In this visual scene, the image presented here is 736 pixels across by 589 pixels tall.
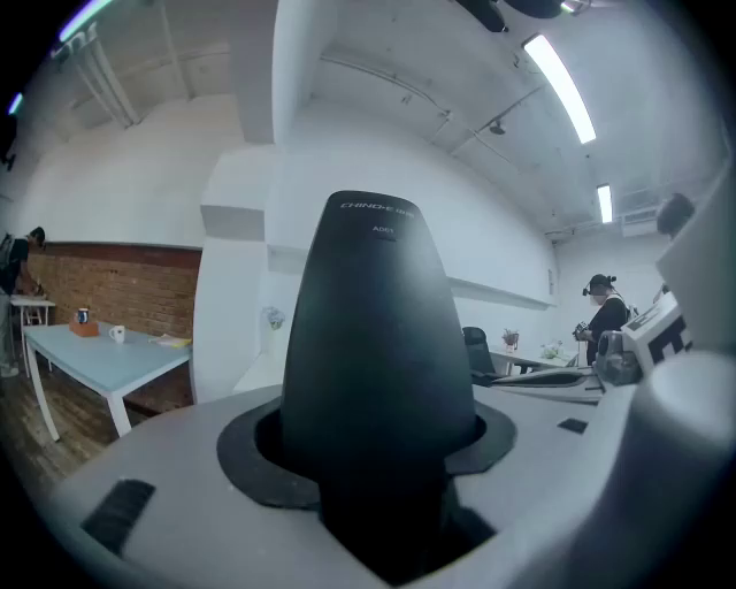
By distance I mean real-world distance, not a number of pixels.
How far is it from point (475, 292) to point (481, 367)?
868mm

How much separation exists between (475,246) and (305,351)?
2070 mm

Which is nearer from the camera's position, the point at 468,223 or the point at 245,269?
the point at 245,269

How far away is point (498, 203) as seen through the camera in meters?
2.024

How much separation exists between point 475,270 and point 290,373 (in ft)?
6.505

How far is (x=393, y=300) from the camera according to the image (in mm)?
76

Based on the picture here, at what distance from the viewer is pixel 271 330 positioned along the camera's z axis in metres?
1.010

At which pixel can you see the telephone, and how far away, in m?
(376, 344), 0.068 m

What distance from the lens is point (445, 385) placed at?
6.2cm

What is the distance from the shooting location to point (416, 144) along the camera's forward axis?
151.6 cm

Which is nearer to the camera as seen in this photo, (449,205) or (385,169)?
(385,169)

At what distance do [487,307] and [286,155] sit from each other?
258.9 centimetres

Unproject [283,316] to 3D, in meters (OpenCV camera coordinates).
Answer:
(-0.551, 0.150, 1.033)

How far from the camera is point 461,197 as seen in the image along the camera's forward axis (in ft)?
5.535

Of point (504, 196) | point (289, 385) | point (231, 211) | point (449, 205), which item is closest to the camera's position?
point (289, 385)

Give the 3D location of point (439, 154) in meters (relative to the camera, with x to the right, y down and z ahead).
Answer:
(0.821, -1.635, 1.638)

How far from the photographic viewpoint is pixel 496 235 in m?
1.886

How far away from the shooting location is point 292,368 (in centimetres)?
6.2
